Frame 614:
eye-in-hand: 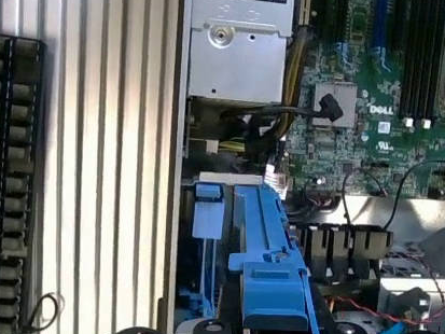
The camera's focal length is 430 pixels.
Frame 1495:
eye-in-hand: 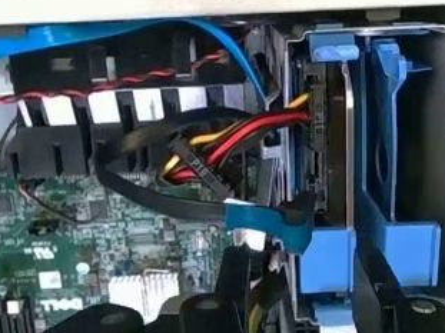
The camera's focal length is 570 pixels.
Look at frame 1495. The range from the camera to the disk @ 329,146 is 21.0 cm.
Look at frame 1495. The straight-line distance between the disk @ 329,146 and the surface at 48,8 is 11.0 cm.
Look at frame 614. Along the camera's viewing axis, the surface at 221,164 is 38.8 cm out.
